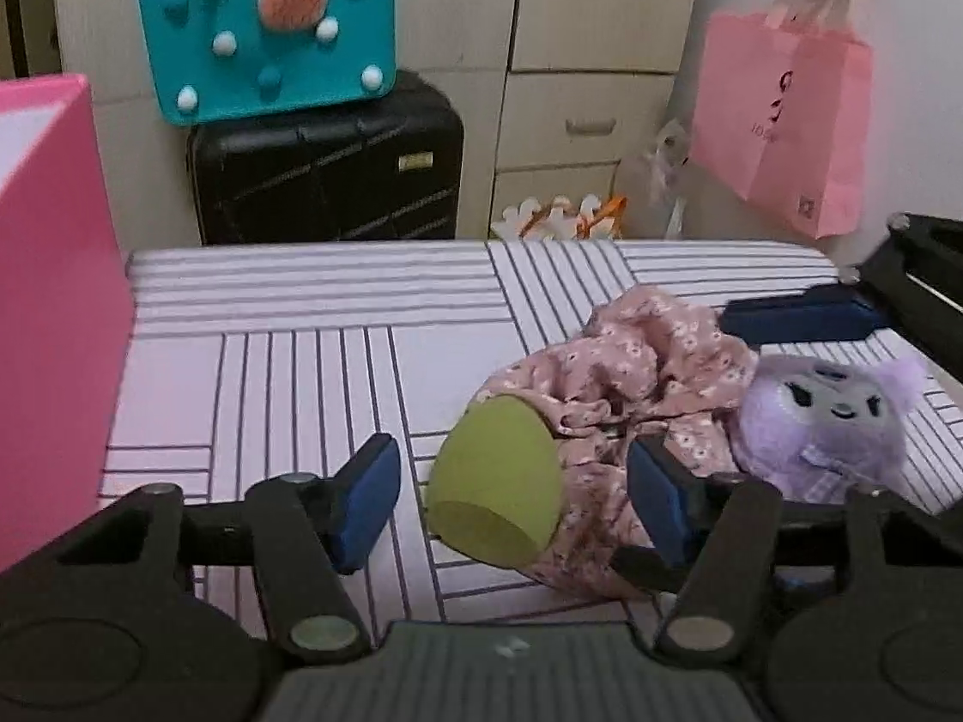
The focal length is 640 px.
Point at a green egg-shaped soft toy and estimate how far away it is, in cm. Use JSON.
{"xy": [493, 493], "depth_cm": 16.7}
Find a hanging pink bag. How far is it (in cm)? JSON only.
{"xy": [783, 121], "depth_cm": 77.1}
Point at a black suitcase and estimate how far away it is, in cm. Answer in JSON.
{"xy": [330, 172], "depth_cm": 72.8}
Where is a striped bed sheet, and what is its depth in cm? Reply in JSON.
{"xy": [295, 361], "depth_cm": 23.7}
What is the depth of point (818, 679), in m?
0.047
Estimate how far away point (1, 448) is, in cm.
11.1
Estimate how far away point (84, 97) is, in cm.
17.5
